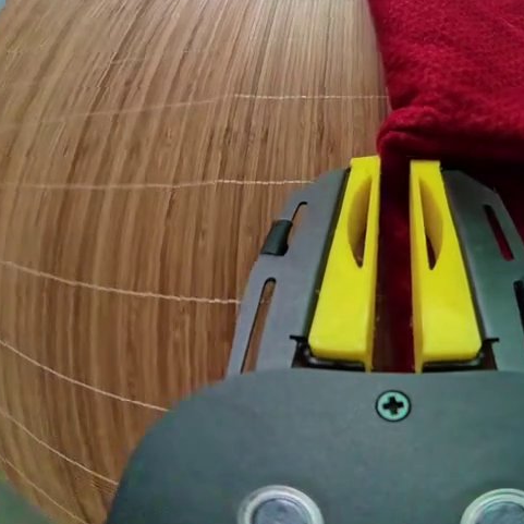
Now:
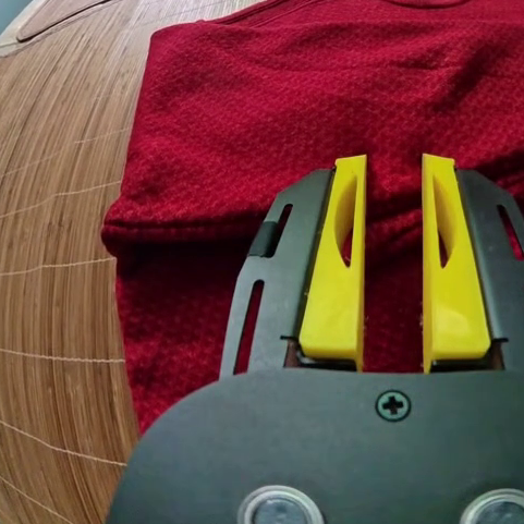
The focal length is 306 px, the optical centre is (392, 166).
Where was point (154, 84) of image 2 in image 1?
[394, 1]
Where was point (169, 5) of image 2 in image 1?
out of view
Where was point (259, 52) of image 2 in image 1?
[493, 6]
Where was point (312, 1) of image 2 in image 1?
out of view
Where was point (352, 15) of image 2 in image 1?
out of view
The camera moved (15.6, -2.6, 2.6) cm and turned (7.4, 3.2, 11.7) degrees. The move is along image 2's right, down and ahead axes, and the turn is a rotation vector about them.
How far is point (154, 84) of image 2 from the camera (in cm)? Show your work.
In image 1: (394, 1)
Lens distortion: too large to triangulate
Estimated depth: about 19.4 cm
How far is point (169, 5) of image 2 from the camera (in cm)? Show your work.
In image 1: out of view, so can't triangulate
Estimated depth: about 31.1 cm
